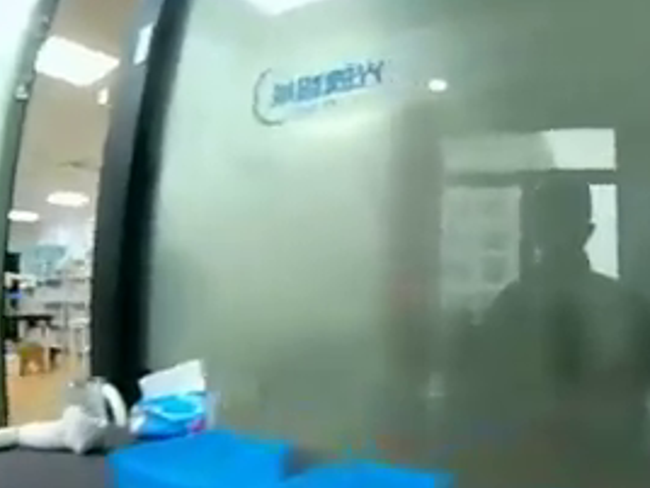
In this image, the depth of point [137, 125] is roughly 96 cm.
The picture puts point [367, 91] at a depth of 70 cm.
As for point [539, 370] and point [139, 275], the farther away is point [139, 275].
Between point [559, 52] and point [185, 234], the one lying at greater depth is point [185, 234].
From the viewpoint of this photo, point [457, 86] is 61 cm away.
